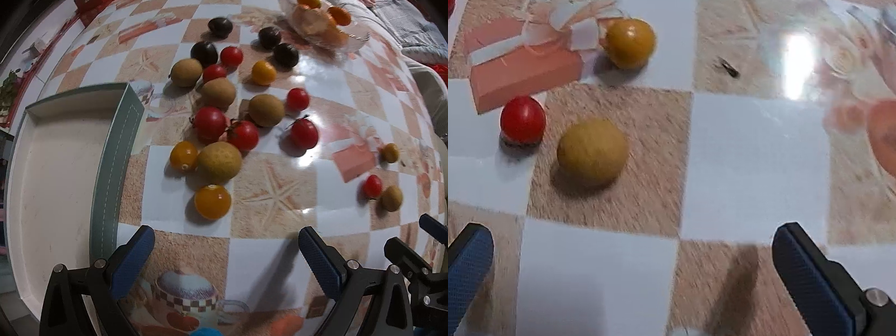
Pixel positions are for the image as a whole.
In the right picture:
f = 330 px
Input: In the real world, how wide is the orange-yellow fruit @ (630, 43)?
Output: 24 mm
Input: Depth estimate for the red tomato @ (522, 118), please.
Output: 134 mm
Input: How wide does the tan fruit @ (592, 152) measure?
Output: 26 mm
